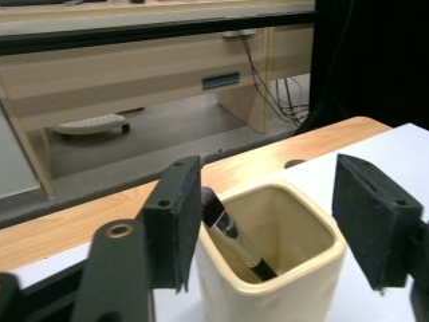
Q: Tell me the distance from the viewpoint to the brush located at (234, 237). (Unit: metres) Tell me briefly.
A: That's 0.20 m.
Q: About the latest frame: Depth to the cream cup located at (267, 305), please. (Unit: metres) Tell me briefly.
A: The cream cup located at (267, 305) sits about 0.15 m away.
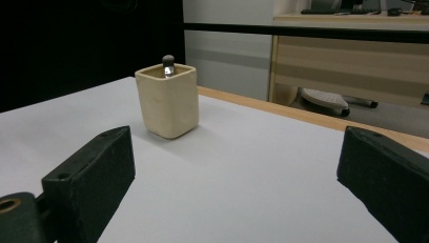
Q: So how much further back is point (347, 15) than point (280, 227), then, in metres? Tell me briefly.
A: It's 1.06 m deeper.
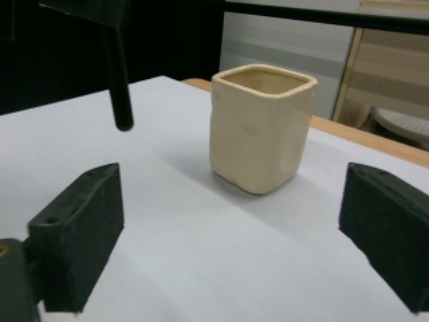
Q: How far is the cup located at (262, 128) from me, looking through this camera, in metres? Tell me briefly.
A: 0.25 m or so.
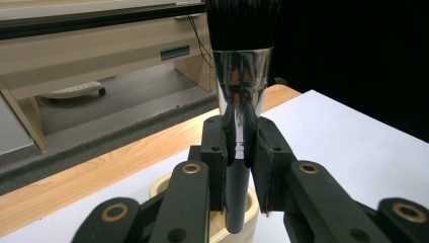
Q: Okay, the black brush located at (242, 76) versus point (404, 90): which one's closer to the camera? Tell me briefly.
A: The black brush located at (242, 76) is nearer.
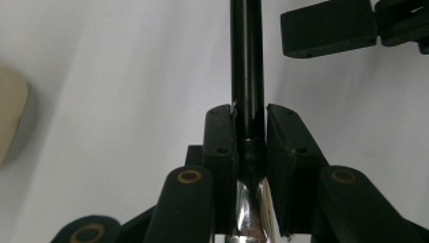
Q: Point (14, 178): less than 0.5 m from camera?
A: Yes
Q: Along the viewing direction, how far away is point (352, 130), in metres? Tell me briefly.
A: 0.19 m or so.
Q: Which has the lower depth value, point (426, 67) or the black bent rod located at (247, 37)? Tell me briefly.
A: Should be the black bent rod located at (247, 37).
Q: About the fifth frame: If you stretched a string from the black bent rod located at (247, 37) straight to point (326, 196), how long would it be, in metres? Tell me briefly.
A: Roughly 0.05 m.
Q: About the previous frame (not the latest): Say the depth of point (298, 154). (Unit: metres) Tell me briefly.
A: Point (298, 154) sits about 0.38 m away.
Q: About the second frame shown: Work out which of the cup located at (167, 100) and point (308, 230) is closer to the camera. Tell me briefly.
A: Going with point (308, 230).
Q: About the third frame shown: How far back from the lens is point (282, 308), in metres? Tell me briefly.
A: About 0.20 m.
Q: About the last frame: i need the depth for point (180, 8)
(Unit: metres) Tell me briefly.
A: Close to 0.20 m.
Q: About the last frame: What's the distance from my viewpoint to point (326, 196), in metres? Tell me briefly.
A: About 0.07 m from the camera.
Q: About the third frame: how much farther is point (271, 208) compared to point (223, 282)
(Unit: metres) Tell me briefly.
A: Approximately 0.07 m.
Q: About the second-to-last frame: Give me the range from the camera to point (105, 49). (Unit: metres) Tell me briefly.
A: 1.19 m, roughly.
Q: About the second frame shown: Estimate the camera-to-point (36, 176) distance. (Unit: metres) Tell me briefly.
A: Roughly 0.31 m from the viewpoint.
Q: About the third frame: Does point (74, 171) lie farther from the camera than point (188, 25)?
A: No
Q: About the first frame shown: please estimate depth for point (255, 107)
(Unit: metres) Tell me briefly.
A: About 1.74 m.
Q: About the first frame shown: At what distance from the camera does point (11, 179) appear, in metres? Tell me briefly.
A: Roughly 1.27 m from the viewpoint.
